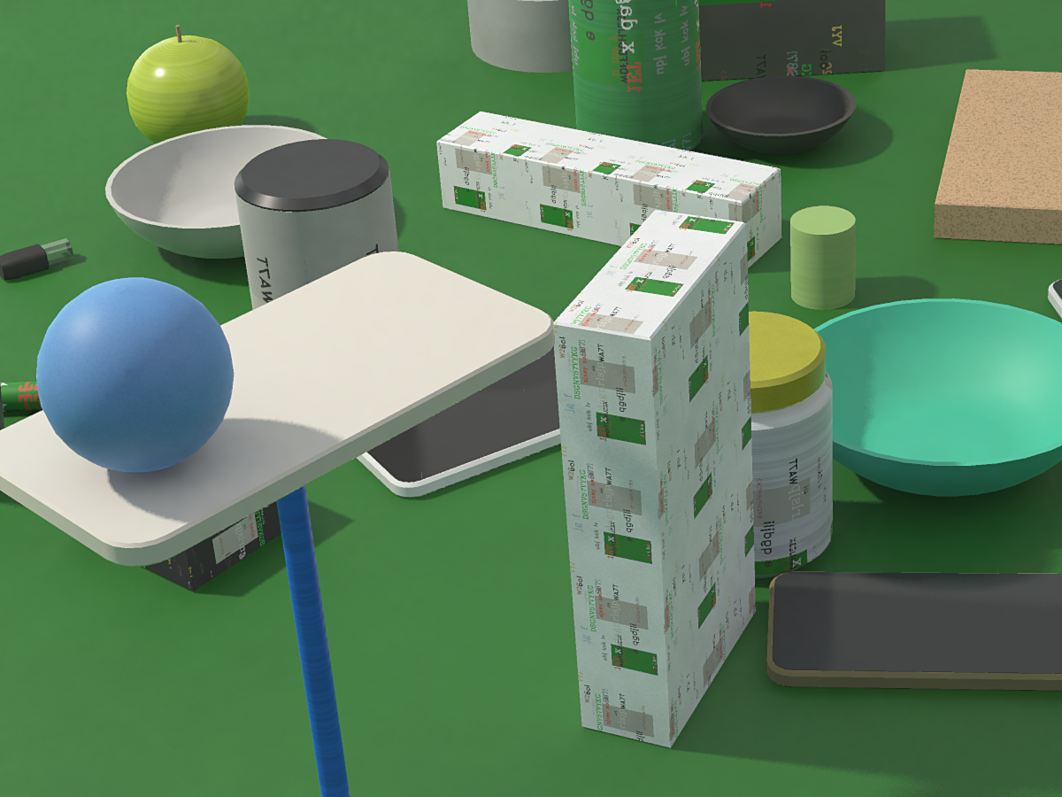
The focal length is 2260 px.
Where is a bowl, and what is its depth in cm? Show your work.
Pixel: (781, 112)
Opposite edges: (708, 115), (850, 115)
Apparent span = 850 - 708 = 142 px
Actual span ~ 8.3 cm
Depth = focal length * actual span / apparent span = 2260 * 8.3 / 142 = 132.1 cm
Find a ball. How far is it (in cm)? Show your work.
Pixel: (134, 375)
Opposite edges: (91, 287), (178, 461)
Apparent span = sqrt((178 - 91)**2 + (461 - 287)**2) = 195 px
Actual span ~ 5.6 cm
Depth = focal length * actual span / apparent span = 2260 * 5.6 / 195 = 64.9 cm
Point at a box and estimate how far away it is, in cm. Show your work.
Pixel: (658, 471)
Opposite edges: (648, 217), (661, 745)
Apparent span = sqrt((661 - 648)**2 + (745 - 217)**2) = 528 px
Actual span ~ 20.0 cm
Depth = focal length * actual span / apparent span = 2260 * 20.0 / 528 = 85.6 cm
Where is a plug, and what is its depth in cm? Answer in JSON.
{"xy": [34, 259], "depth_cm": 123.6}
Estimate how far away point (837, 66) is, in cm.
140.0
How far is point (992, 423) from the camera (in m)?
1.03
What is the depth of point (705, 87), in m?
1.40
